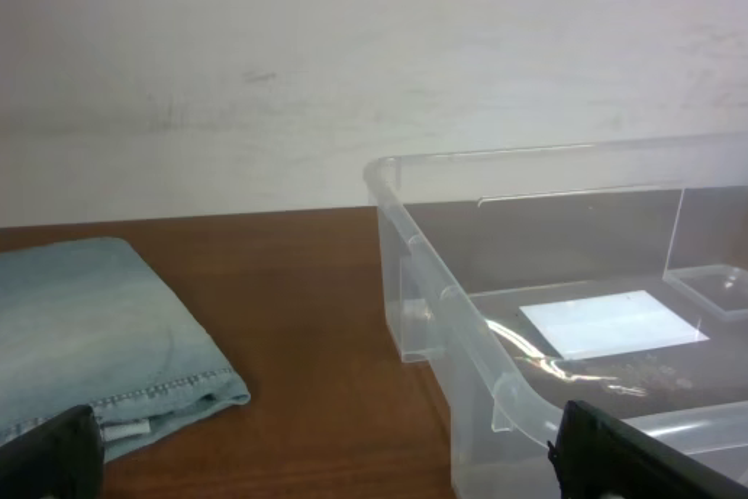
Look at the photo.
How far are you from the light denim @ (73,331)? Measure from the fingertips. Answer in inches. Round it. 12
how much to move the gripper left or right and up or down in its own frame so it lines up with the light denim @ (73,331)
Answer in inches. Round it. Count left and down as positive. 7, 5
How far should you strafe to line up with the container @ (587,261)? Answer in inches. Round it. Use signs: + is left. -9
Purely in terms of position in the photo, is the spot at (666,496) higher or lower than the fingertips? lower
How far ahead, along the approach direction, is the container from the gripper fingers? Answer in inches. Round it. 13
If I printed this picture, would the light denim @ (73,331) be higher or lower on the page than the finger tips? higher
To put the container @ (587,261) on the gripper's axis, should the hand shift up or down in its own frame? down
